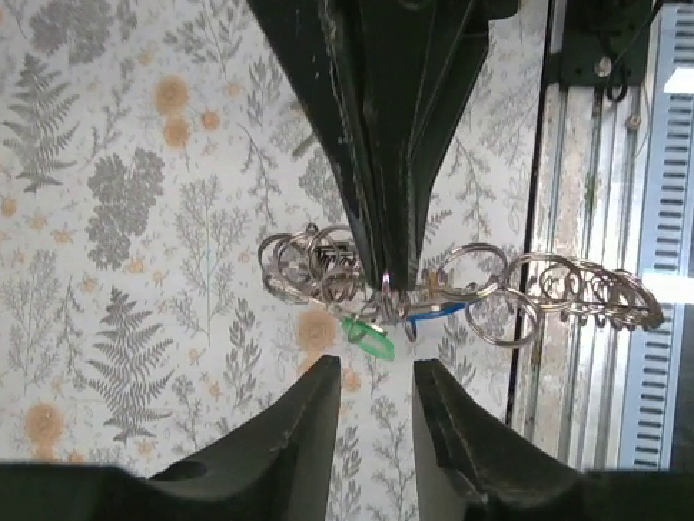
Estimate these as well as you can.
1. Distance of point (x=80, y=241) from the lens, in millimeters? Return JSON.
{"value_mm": 602}
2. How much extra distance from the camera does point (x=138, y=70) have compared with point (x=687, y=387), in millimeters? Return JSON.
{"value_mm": 179}
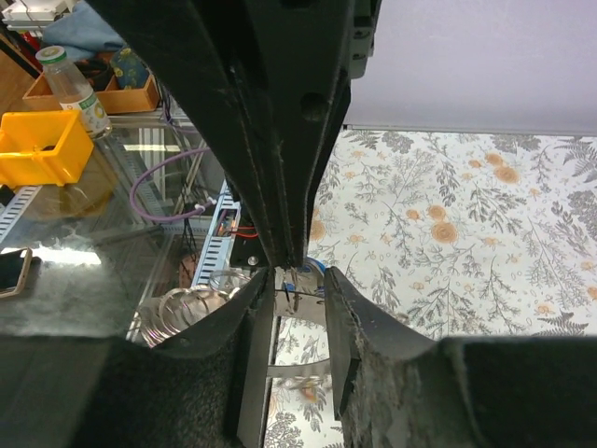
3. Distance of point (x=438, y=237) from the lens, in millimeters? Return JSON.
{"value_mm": 553}
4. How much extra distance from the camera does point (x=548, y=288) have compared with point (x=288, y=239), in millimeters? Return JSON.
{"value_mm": 350}
